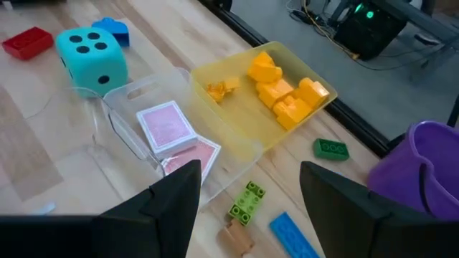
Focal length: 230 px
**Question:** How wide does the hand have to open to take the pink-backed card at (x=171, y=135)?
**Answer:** That'd be about 2.5 inches.

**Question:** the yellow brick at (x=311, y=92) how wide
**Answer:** I'd put it at 2.4 inches.

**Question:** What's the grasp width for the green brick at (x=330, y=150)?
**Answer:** About 1.4 inches, judging by the image.

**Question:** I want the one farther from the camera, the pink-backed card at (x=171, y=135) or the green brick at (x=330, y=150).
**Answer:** The farther one is the green brick.

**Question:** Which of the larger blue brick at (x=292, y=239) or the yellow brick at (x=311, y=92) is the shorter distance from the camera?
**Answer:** That's the larger blue brick.

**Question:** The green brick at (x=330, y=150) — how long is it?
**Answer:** Around 2.7 inches long.

